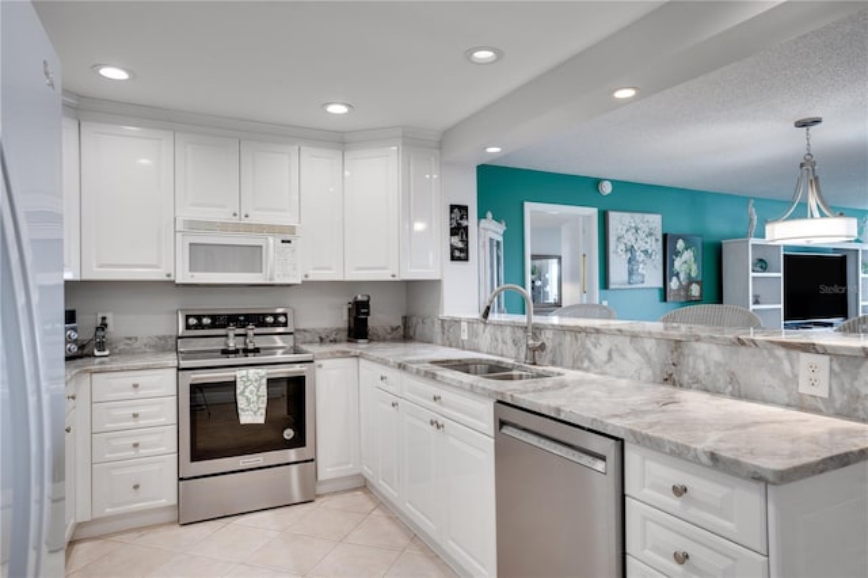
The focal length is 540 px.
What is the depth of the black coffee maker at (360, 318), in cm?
379.9
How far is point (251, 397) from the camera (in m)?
3.021
